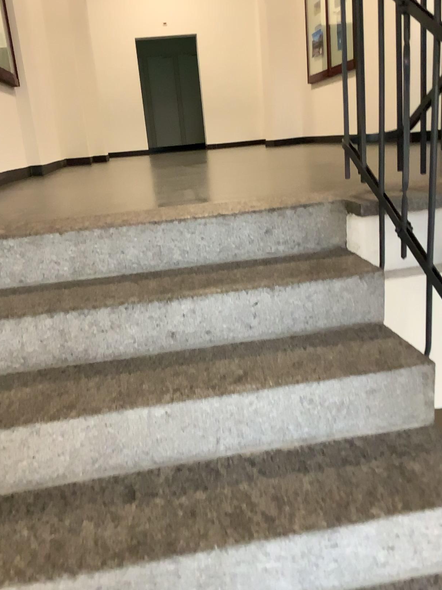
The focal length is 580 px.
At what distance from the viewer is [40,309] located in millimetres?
1541

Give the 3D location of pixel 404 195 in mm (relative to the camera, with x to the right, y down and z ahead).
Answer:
(509, -276, 1596)

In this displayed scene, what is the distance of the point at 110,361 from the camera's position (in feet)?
5.12

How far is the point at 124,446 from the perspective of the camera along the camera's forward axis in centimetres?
131

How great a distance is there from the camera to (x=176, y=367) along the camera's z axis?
149 centimetres

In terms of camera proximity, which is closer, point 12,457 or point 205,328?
point 12,457

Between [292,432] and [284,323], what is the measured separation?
1.15ft

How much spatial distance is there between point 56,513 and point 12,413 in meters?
0.25

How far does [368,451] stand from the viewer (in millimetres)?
1327

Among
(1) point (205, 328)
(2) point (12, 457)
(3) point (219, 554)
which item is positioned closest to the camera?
(3) point (219, 554)

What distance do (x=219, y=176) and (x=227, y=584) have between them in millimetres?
2300

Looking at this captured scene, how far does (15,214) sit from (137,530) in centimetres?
144

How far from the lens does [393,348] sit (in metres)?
1.44

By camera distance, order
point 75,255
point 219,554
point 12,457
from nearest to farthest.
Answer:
point 219,554, point 12,457, point 75,255

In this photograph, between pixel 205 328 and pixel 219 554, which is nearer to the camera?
pixel 219 554

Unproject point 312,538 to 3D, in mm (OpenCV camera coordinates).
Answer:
(174, 466, 1094)

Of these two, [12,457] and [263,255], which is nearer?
[12,457]

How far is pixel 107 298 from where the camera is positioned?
62.4 inches

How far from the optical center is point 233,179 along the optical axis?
3113mm

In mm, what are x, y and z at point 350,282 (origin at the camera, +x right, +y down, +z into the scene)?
(362, -34, 1610)

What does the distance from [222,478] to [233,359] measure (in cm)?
34

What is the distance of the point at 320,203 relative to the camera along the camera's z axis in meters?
1.91

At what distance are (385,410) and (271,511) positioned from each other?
0.42 m
